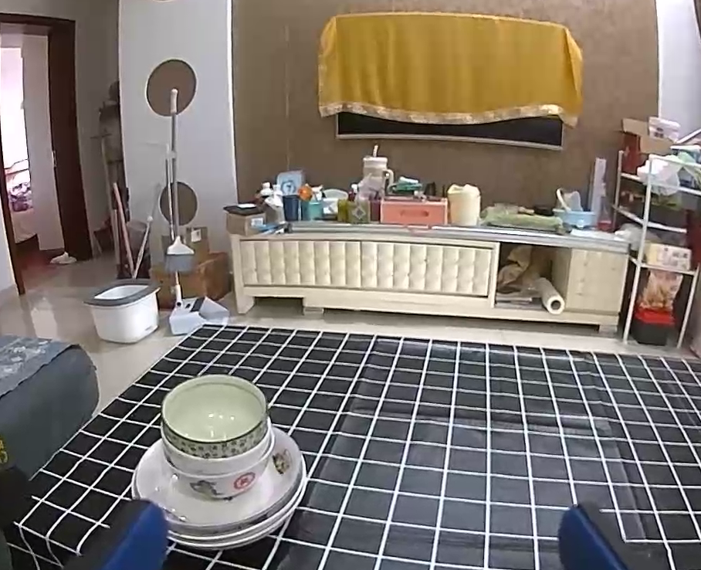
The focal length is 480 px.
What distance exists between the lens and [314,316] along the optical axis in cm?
198.1

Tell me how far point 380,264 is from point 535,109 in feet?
3.129

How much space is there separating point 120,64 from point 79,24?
146.6 centimetres

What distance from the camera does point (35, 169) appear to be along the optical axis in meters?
3.321

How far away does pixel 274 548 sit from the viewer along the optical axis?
373mm

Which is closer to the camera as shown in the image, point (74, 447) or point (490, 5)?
point (74, 447)

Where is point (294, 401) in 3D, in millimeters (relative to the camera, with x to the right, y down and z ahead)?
(-76, 156, 622)

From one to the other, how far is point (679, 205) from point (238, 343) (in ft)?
5.615

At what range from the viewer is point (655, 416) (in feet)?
1.801

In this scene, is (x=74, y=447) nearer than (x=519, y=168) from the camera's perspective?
Yes

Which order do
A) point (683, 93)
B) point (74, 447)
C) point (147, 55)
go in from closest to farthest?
1. point (74, 447)
2. point (683, 93)
3. point (147, 55)

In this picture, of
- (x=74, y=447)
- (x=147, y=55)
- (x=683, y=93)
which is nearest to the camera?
(x=74, y=447)

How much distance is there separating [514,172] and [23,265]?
12.300 feet

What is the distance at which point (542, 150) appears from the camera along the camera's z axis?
1917 mm

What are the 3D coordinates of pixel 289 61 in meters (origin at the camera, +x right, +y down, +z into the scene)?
(-0.284, -1.053, 2.022)

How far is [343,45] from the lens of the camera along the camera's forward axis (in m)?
1.876

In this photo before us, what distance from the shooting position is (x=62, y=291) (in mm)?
2579

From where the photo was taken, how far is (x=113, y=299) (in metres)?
1.724

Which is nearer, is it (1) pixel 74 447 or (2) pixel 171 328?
(1) pixel 74 447

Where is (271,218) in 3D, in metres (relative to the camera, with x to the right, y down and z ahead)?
(-0.324, -0.281, 1.929)

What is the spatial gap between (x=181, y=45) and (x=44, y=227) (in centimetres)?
241.9

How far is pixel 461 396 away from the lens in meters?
0.623

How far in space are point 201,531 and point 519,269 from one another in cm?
184.1
